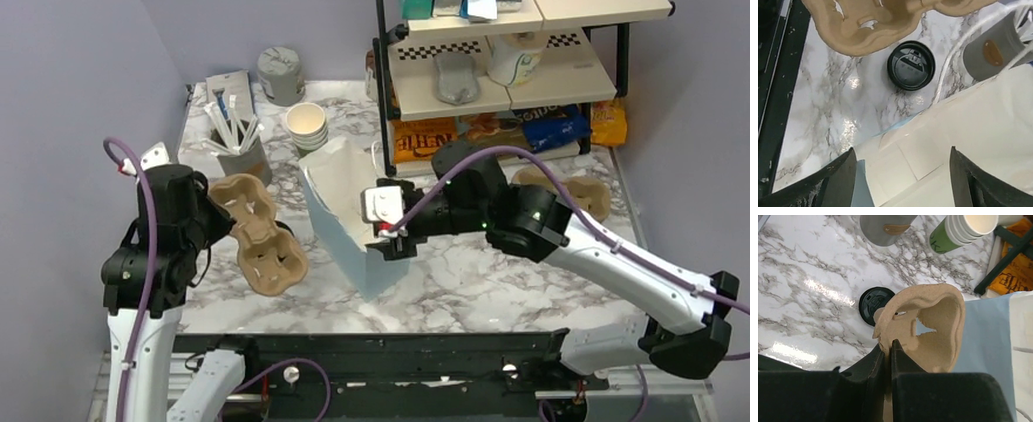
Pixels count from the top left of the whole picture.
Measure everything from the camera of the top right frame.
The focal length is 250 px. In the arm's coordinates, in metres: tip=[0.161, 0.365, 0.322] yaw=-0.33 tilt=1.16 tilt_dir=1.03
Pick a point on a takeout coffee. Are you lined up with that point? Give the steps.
Takeout coffee: pixel (911, 66)
Spot straight below the gripper: (829, 175)
Offset right in the image ≈ 0.134 m
Offset up in the image ≈ 0.208 m
Image right, in the arm's axes = (cos(yaw), sin(yaw)) = (cos(-0.33), sin(-0.33)) = (0.946, -0.324)
Image up, in the arm's axes = (-sin(yaw), cos(yaw)) = (0.324, 0.946)
Move = offset right × image right + offset up × image up = 0.134 × (0.946, -0.324) + 0.208 × (0.324, 0.946) = (0.194, 0.153) m
Goal = tip + move = (0.161, 0.365) + (0.194, 0.153) = (0.355, 0.518) m
Distance to move = √(0.194² + 0.153²) = 0.247 m
Lined up (within 0.02 m)? 0.247 ≥ 0.02, so no
